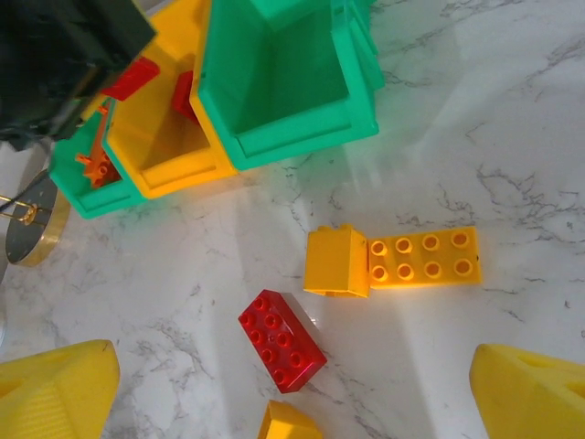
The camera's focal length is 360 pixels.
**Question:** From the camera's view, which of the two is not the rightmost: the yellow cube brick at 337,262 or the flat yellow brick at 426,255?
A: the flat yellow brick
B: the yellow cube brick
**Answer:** B

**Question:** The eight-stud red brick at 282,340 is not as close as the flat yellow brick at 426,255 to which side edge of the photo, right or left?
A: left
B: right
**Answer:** B

